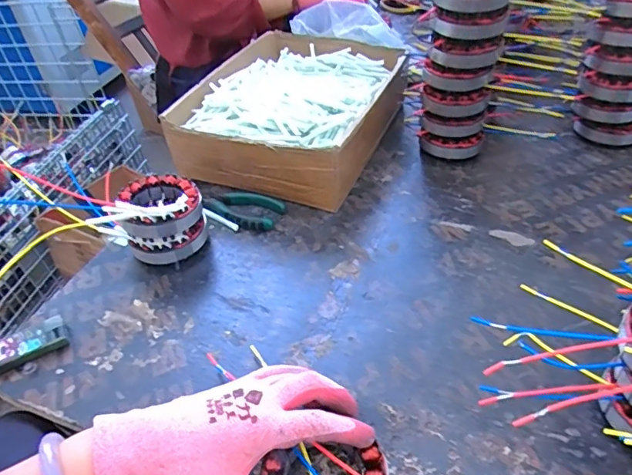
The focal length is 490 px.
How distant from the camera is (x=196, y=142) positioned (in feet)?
1.95

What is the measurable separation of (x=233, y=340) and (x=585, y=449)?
0.30 meters

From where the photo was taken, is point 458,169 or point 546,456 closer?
point 546,456

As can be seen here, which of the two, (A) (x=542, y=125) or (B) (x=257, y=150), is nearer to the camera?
(B) (x=257, y=150)

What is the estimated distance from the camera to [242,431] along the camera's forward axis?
30.9cm

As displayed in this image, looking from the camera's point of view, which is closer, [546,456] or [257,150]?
[546,456]

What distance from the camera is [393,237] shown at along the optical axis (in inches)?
21.75

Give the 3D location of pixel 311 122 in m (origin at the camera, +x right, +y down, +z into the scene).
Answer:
(-0.005, -0.137, 0.582)

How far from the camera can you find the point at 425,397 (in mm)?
406

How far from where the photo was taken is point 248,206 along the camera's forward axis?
0.60 metres

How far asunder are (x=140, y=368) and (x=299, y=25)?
1.920ft

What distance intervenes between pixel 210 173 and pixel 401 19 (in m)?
0.63

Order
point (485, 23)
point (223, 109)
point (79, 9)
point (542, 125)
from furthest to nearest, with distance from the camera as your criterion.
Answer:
point (79, 9), point (542, 125), point (223, 109), point (485, 23)

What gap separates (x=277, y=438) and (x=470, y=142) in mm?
478

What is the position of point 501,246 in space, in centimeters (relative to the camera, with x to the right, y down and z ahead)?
(20.4, 1.0, 53.4)

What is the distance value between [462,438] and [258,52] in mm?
610

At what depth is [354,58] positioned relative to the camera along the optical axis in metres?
0.76

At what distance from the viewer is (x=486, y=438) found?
0.37m

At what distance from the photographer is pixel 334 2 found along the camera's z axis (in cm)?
75.7

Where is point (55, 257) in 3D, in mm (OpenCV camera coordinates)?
(-593, 46, 1103)

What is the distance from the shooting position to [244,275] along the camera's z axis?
1.696 ft

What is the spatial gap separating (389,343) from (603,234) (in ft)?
0.94

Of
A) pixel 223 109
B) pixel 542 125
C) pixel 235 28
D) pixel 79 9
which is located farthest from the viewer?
pixel 79 9
